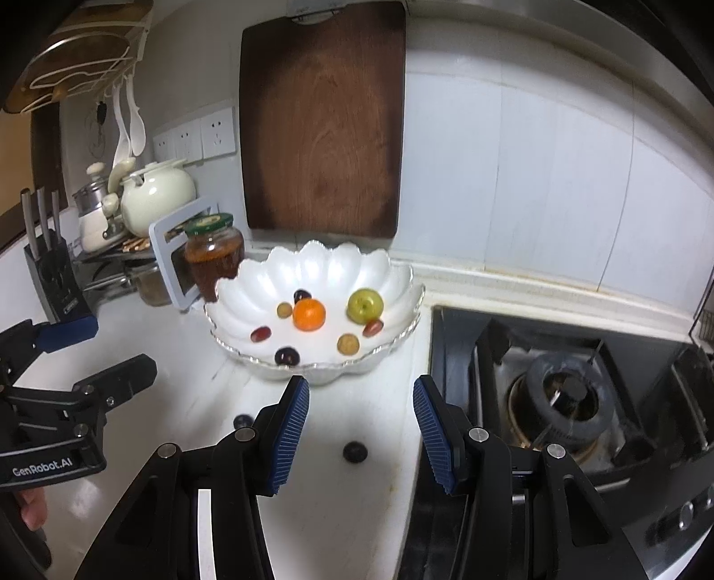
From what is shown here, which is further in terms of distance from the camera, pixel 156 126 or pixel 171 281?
pixel 156 126

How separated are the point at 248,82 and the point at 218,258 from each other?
29.8 centimetres

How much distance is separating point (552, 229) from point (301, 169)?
0.416 metres

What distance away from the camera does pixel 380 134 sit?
342 millimetres

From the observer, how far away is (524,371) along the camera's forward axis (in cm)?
28.8

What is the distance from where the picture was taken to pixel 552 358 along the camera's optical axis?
0.823 ft

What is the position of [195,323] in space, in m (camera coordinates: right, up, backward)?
(-0.266, -0.051, -0.398)

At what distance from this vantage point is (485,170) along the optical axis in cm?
35.5

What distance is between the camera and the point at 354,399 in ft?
0.927

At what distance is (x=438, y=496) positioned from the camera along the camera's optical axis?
180 mm

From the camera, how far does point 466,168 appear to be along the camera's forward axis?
0.363 m

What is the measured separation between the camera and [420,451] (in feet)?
0.741

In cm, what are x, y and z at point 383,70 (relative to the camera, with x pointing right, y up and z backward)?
(3.4, 30.3, -29.0)

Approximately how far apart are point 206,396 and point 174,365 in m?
0.089

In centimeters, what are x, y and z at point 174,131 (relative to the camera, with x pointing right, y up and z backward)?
(-38.6, 34.4, -42.1)

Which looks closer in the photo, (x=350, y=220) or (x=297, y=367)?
(x=297, y=367)

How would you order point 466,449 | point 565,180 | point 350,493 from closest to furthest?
point 466,449
point 350,493
point 565,180

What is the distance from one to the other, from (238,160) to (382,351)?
16.82 inches

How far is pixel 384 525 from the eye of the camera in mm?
164

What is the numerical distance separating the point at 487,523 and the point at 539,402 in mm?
230

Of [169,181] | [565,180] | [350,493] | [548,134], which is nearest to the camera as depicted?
[350,493]

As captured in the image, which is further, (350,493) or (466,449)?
(350,493)

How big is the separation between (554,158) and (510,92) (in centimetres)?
12.0
